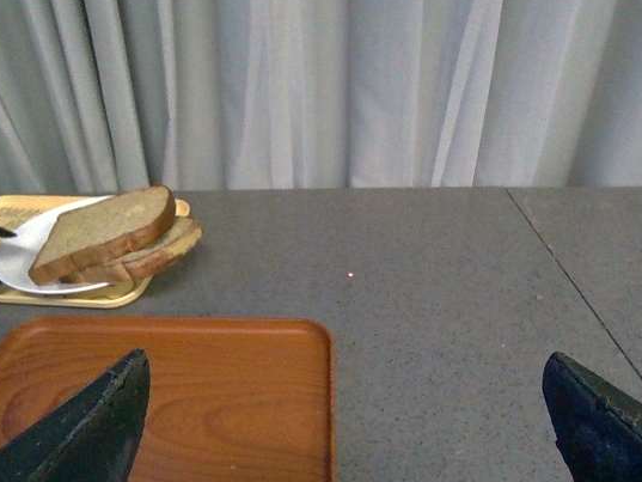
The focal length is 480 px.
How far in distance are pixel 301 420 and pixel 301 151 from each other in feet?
1.381

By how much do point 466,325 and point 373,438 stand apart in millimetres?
161

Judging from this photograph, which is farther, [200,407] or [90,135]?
[90,135]

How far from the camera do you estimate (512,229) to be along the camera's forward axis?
61.6cm

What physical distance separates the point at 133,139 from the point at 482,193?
50.7 centimetres

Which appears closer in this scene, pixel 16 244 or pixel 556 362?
pixel 556 362

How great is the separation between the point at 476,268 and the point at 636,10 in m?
0.388

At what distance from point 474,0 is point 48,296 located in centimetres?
56.8

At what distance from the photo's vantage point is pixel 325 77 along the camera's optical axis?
644mm

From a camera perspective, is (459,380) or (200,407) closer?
(200,407)

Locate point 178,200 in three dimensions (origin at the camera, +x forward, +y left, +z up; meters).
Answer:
(0.669, 0.201, 0.057)

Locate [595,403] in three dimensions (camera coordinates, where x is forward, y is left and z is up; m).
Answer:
(0.083, -0.048, -0.029)

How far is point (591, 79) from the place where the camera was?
0.654 m

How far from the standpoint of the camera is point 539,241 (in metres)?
0.593

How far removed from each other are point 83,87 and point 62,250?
270mm

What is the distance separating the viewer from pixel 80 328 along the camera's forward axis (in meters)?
0.451

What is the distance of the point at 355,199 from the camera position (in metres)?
0.688

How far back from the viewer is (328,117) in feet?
2.213

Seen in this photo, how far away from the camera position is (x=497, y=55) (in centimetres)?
60.2

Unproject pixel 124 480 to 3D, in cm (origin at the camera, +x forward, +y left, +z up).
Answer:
(8.6, 3.7, -4.5)

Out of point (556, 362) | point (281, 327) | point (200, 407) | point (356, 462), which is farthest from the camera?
point (281, 327)

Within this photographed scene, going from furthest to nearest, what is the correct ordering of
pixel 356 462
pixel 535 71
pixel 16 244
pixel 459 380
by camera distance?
pixel 535 71
pixel 16 244
pixel 459 380
pixel 356 462

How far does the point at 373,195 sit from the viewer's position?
27.51 inches
